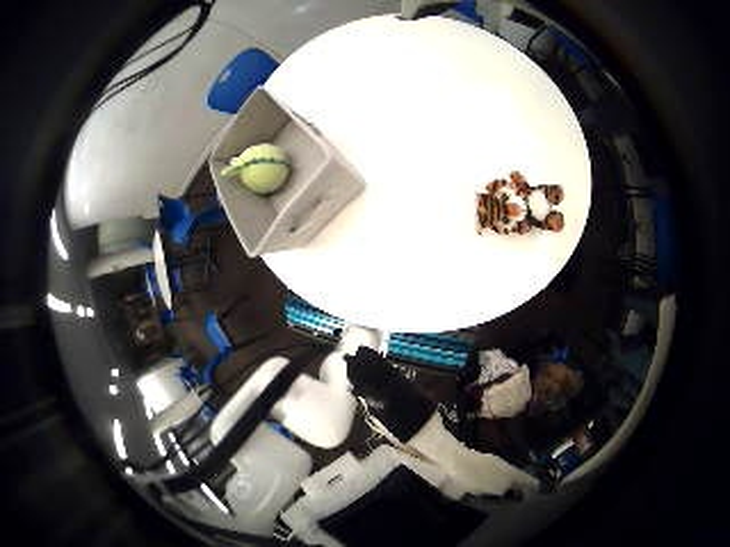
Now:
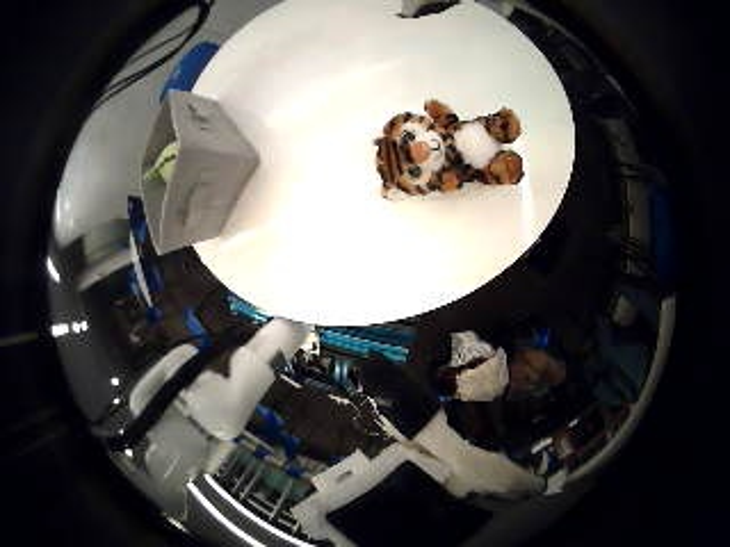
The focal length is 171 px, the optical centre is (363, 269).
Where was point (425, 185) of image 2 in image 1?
[510, 229]
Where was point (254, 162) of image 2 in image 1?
[363, 183]
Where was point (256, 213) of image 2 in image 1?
[357, 231]
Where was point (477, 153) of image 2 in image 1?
[540, 211]
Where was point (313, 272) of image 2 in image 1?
[410, 286]
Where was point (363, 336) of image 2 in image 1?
[431, 344]
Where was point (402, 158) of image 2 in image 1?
[502, 212]
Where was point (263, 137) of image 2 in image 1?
[369, 165]
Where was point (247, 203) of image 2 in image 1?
[347, 221]
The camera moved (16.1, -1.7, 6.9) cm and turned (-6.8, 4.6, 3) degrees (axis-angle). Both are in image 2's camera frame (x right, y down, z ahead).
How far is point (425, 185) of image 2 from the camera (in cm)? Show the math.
Same point in image 1: (510, 229)
Lens distortion: too large to triangulate
Depth: about 17.5 cm
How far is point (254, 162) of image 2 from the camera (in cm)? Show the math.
Same point in image 1: (363, 183)
Lens distortion: too large to triangulate
Depth: about 24.5 cm
